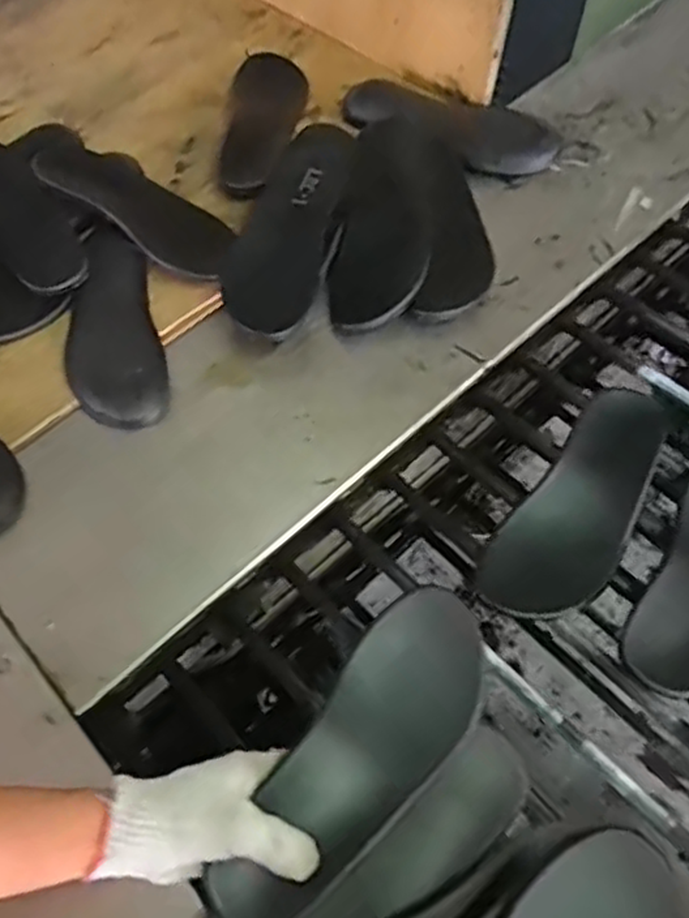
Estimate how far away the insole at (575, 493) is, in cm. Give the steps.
Opposite edges: (661, 403), (508, 614)
True span ≈ 22.6 cm
Span in pixels = sqrt((661 - 508)^2 + (614 - 403)^2) = 261 px
Focal length ≈ 770 px
Distance = focal length * true span / span in pixels = 770 * 22.6 / 261 = 66.7 cm
